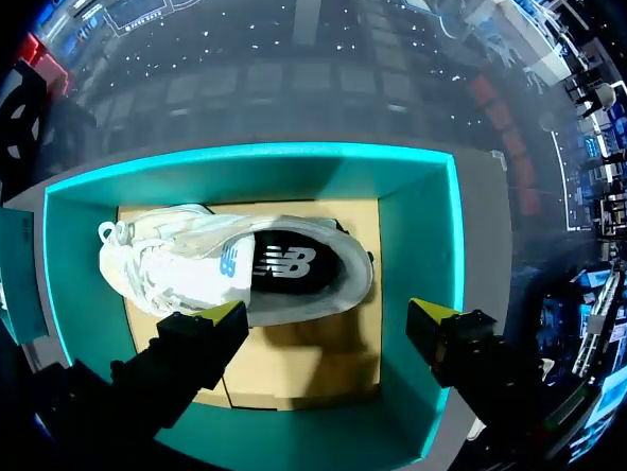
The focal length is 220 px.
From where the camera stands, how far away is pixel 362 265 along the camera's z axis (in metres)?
0.142

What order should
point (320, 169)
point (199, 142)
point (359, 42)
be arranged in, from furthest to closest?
point (359, 42), point (199, 142), point (320, 169)

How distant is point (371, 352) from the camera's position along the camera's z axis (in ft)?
0.836

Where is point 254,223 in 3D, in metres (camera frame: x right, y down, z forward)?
(-0.043, -0.009, 0.158)

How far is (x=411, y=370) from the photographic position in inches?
7.08

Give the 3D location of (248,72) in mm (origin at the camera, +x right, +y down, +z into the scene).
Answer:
(-99, -234, 255)

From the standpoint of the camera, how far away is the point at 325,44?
0.875 ft

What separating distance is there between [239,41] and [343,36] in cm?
17.7

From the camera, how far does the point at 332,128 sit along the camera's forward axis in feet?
0.874

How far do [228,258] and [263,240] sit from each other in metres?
0.052

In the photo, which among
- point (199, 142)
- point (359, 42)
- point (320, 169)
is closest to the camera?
point (320, 169)

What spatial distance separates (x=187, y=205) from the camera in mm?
224

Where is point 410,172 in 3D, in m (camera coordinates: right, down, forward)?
(0.069, -0.045, 0.147)

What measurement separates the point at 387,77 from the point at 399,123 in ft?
0.285

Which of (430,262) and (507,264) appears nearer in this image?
(430,262)

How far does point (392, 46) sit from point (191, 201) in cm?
41.1

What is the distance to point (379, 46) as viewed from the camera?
27.6 cm

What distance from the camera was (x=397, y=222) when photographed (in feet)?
0.699

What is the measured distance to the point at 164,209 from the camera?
22.4 cm

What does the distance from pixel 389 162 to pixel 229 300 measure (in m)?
0.139

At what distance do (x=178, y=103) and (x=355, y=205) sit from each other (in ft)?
0.968

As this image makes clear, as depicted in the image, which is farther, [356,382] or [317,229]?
[356,382]

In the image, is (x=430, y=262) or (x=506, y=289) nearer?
(x=430, y=262)
